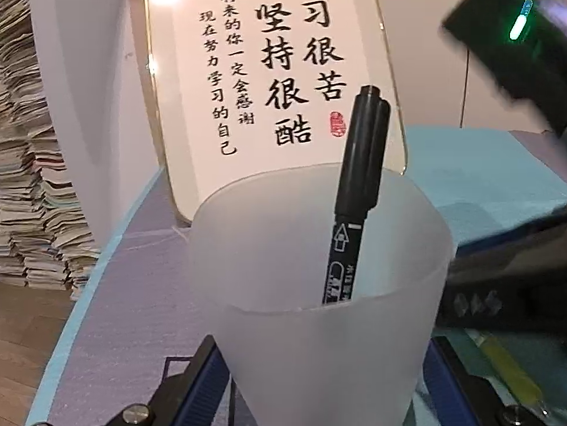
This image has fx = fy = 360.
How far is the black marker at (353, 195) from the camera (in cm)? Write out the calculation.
Actual span ≈ 1.2 cm
Edges: (337, 193), (377, 200)
Apparent span = √((377 − 337)² + (200 − 193)²) = 41 px
Distance = focal length × actual span ÷ apparent span = 360 × 1.2 ÷ 41 = 10.5 cm
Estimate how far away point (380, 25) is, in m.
0.265
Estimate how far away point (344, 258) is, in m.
0.112
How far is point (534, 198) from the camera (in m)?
0.290
